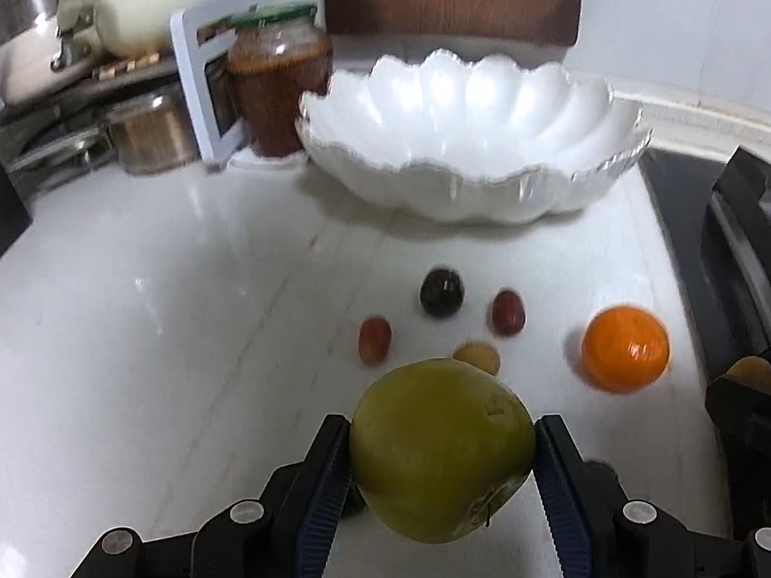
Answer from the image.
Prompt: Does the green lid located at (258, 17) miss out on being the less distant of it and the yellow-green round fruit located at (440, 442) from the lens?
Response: Yes.

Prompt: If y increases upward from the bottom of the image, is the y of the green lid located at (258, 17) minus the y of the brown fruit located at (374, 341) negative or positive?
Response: Positive.

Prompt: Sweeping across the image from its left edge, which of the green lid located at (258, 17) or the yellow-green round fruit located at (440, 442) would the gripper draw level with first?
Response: The green lid.

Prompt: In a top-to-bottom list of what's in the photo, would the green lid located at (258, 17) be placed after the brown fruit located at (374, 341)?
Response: No.

